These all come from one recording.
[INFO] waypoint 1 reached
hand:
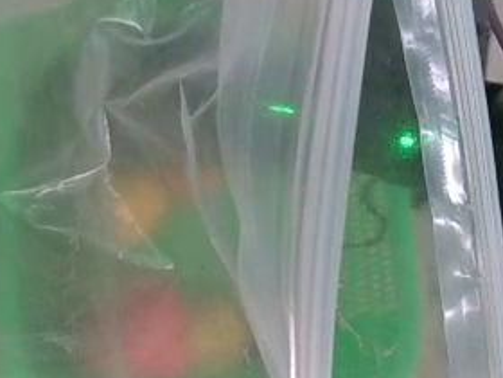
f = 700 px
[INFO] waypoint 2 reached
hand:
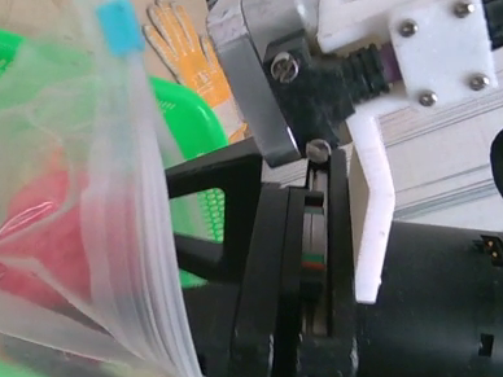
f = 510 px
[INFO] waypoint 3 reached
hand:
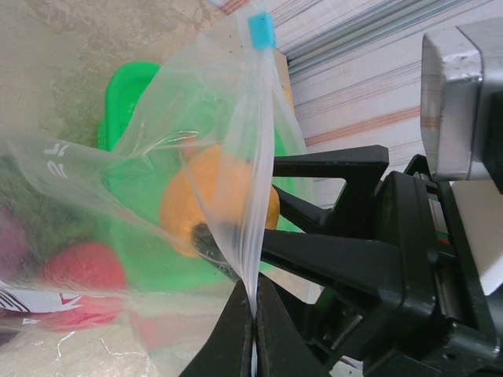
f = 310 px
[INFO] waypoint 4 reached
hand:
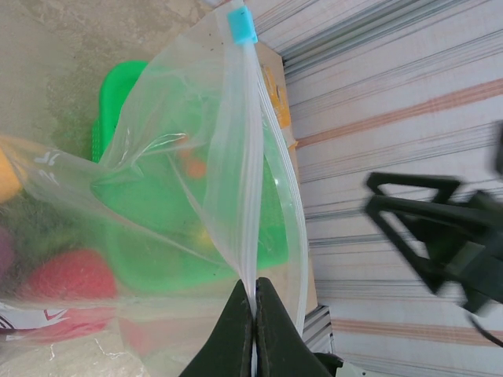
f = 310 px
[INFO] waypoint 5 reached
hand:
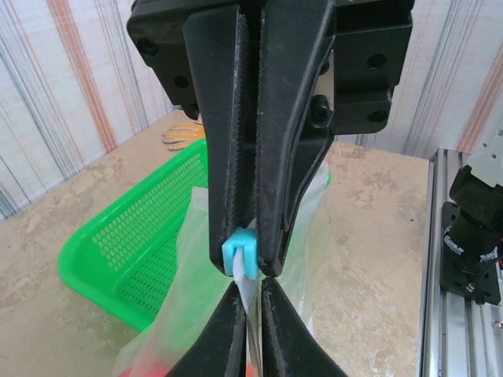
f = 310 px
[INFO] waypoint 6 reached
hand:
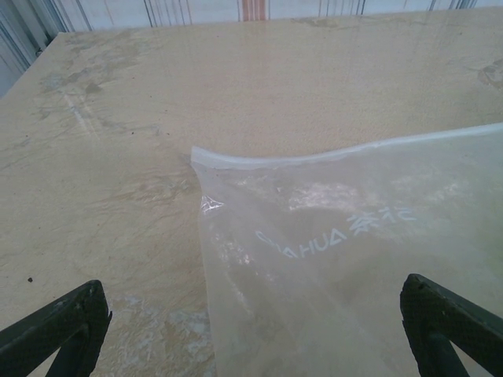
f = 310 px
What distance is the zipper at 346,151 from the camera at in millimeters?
222 mm.
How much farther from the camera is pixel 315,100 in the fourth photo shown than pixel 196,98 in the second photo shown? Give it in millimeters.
304 mm.
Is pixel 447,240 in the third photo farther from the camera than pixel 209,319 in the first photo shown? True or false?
False.
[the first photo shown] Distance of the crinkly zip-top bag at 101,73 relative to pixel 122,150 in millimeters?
40 mm.
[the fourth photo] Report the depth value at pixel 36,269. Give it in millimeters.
307 mm.
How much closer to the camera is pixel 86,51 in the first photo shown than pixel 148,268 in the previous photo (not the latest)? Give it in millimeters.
105 mm.
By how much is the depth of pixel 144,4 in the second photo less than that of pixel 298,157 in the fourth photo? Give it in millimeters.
184 mm.
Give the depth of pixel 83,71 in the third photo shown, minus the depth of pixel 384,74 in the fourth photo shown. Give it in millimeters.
-387 mm.
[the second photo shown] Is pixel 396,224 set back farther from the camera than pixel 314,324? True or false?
True.
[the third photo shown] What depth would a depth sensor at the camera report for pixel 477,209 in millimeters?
106 mm.
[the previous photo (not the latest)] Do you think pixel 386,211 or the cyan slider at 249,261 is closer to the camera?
The cyan slider at 249,261.
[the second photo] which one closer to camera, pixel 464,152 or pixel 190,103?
Pixel 190,103.
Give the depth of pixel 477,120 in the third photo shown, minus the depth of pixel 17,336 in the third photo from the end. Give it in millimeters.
-216 mm.
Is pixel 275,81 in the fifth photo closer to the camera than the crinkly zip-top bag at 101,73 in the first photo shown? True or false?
True.
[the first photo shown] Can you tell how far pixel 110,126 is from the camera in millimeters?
358 mm.
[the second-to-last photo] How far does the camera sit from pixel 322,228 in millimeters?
528 mm.
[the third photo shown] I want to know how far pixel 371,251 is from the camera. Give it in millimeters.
103 mm.
